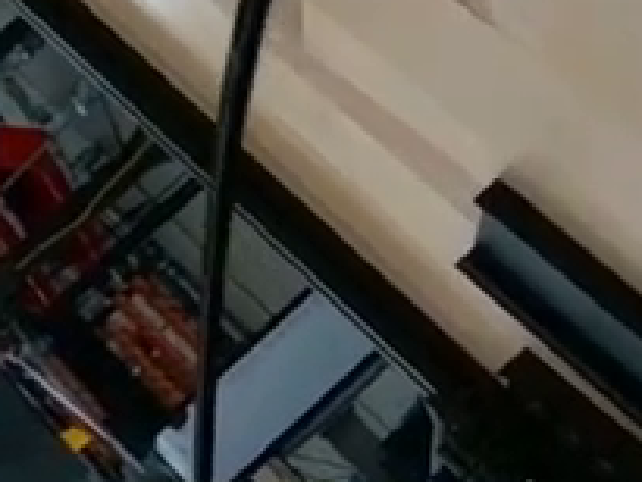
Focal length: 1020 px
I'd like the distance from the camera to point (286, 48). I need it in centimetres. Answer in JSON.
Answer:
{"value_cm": 34.9}
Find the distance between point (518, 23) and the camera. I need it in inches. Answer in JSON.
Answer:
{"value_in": 9.7}
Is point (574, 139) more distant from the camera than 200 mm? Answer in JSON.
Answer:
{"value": true}
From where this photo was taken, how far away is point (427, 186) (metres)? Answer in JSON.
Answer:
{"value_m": 0.342}
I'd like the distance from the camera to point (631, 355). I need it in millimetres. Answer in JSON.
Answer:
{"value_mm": 303}
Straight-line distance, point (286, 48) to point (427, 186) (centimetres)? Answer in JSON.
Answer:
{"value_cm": 6.5}
